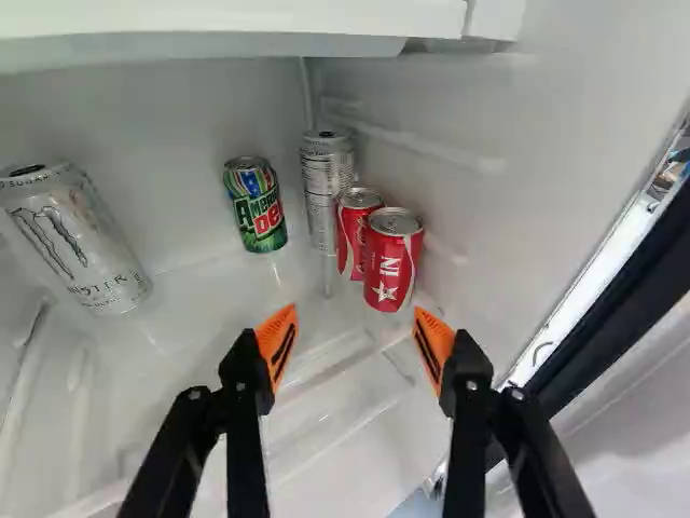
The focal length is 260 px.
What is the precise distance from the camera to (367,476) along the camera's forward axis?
1.564 feet

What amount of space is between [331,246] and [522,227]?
0.230 meters

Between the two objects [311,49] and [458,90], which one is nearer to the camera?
[311,49]

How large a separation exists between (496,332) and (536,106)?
181 mm

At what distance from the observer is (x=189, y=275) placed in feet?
1.210

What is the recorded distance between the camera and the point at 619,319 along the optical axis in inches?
6.32

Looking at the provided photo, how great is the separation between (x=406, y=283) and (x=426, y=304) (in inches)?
2.33

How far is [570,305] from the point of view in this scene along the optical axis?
0.193 meters

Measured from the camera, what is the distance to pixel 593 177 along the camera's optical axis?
14.3cm

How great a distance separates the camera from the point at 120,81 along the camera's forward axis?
0.241 meters

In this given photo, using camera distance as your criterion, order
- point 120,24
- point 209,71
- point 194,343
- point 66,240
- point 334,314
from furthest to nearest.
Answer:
point 334,314 → point 194,343 → point 209,71 → point 66,240 → point 120,24

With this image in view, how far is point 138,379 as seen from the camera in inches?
14.73

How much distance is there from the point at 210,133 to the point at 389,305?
0.972 feet

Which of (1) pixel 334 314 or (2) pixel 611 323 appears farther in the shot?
(1) pixel 334 314

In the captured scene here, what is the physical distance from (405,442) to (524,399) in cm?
48.6

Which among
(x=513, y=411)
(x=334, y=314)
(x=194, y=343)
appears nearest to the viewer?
(x=513, y=411)

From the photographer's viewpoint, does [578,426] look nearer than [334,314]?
Yes

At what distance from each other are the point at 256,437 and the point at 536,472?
102 millimetres

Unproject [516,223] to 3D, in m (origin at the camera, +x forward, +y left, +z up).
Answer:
(0.188, -0.118, 0.035)

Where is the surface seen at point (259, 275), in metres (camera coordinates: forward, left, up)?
(0.424, 0.161, -0.007)

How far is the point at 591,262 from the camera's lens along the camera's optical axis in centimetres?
16.3

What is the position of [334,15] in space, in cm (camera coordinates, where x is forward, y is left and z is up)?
(9.9, 0.9, 10.1)

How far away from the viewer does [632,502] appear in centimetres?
13.5
